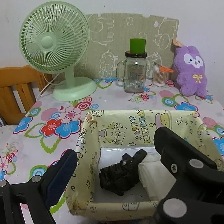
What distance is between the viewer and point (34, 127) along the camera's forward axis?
1.114 feet

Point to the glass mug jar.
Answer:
[135,74]

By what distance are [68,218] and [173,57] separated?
62.8 cm

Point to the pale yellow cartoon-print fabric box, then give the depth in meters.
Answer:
(197, 134), 0.190 meters

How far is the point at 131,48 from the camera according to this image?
1.267ft

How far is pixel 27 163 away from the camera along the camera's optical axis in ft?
0.80

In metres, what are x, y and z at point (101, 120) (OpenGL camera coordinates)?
(-0.018, -0.014, -0.224)

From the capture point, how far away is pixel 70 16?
0.26 m

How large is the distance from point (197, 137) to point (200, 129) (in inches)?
0.61

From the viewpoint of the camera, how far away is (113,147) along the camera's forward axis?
259 mm

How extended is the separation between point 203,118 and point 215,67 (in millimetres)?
373

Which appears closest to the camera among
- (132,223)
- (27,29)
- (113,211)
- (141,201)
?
(113,211)

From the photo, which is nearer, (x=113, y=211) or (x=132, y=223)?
(x=113, y=211)

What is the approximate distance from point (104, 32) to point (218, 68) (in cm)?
57.2

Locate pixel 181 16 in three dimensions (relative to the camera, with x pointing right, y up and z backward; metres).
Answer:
(0.266, 0.392, -0.390)

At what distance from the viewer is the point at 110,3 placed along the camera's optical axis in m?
0.39

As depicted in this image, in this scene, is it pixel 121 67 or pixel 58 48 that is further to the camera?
pixel 121 67

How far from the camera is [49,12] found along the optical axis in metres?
0.24

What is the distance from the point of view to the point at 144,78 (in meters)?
0.43
